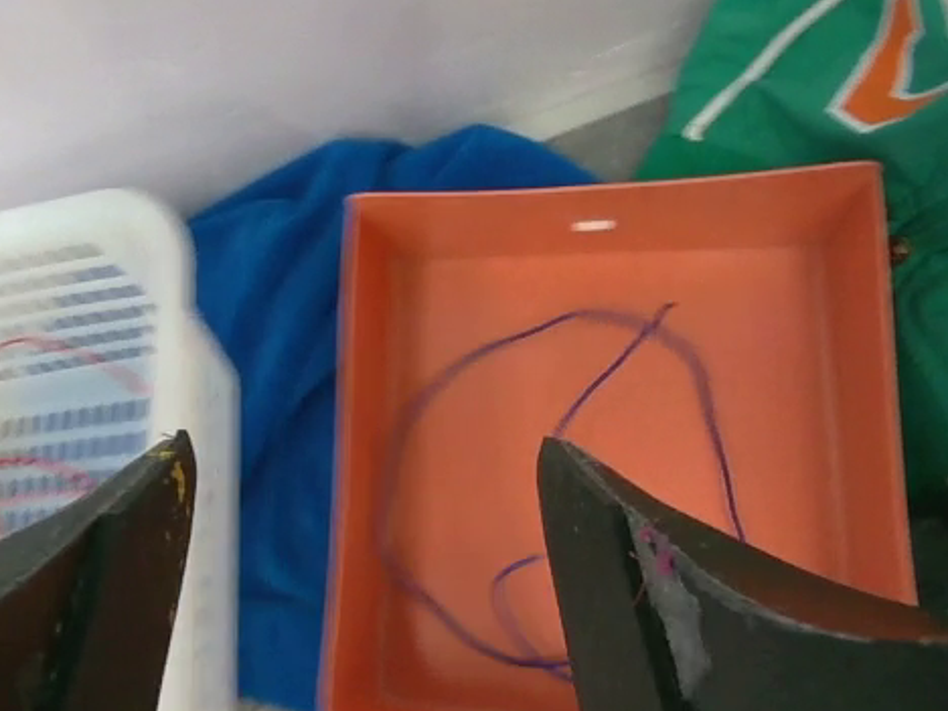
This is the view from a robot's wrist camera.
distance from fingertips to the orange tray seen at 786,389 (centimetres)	22.6
